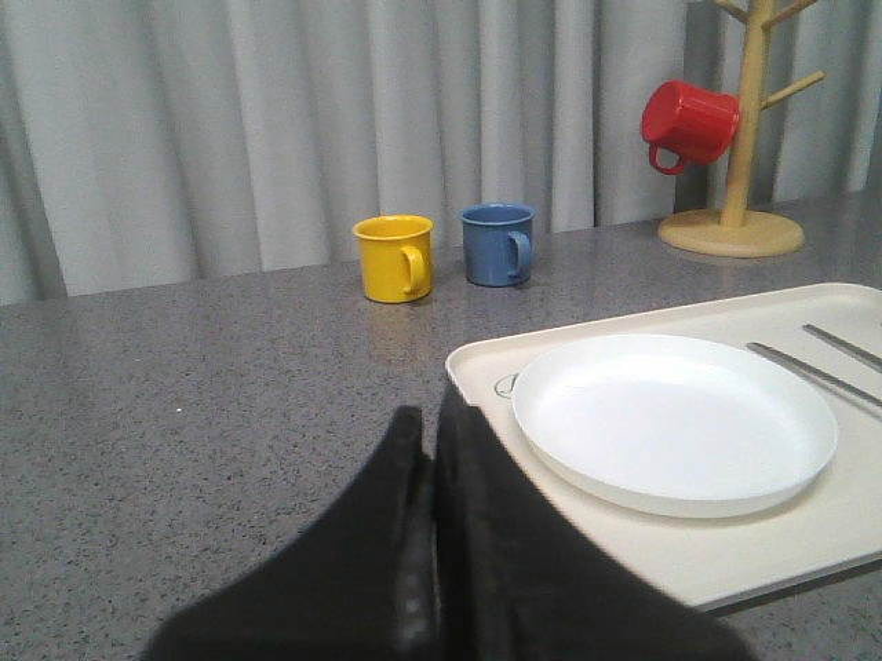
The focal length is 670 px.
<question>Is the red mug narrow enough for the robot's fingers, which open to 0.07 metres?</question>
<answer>No</answer>
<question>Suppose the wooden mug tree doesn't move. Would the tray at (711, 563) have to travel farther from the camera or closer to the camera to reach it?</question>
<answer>Farther</answer>
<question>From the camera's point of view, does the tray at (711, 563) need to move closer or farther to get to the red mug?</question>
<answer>Farther</answer>
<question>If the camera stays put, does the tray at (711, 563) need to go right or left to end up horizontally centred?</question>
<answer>Left</answer>
